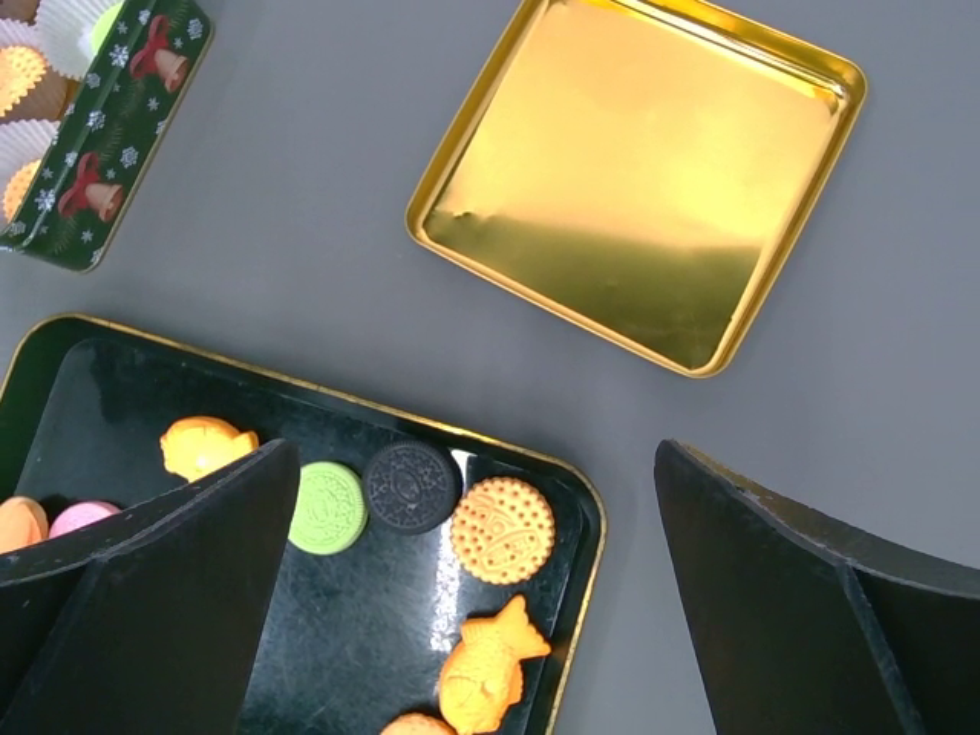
| gripper lateral delta to the green disc located at 331,512 | left: 7.2cm |
| distance, fingertips to the round orange cookie located at 501,521 | 13.5cm |
| fingers to the green disc located at 331,512 forward along the approach axis | 5.4cm |
